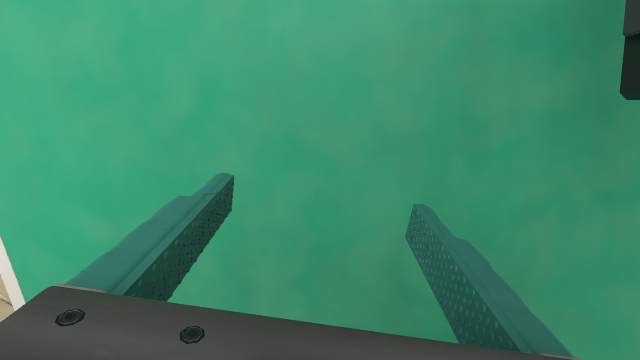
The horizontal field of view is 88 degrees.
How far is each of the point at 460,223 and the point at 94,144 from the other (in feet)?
1.02

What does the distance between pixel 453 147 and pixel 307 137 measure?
11.8cm

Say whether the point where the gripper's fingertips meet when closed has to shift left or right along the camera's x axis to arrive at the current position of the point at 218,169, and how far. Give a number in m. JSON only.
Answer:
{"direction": "left", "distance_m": 0.085}

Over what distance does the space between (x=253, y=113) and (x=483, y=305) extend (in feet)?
0.68

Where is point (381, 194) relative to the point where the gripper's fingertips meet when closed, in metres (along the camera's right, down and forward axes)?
(0.050, -0.005, 0.070)

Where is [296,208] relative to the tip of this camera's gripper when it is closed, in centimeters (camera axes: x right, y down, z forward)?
(-2.1, 0.7, 7.4)

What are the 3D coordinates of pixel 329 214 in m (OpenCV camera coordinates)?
(0.008, 0.029, 0.282)

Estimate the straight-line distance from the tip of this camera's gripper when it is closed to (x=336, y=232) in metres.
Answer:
0.09

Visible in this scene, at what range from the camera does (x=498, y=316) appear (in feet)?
0.35

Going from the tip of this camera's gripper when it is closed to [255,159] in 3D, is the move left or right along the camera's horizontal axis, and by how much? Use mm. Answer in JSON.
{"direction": "left", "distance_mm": 54}

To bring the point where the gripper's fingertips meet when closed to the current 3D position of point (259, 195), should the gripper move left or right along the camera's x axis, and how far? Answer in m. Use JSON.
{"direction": "left", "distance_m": 0.052}

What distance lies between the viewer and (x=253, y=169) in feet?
0.90

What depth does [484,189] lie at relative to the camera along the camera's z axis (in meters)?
0.28

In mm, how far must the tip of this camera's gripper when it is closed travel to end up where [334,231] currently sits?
84

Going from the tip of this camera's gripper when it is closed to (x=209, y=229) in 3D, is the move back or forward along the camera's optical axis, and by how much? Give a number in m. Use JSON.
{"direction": "back", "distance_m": 0.042}

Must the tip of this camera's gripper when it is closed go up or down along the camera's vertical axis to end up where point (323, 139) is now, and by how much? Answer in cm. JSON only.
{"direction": "up", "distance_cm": 4.9}

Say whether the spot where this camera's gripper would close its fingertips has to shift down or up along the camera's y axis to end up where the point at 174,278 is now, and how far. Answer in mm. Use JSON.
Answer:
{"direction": "down", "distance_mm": 21}

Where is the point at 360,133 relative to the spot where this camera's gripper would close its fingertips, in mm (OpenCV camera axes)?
(31, -54, 58)

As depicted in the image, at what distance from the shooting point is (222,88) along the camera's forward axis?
0.847 feet

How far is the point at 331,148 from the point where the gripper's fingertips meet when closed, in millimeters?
75
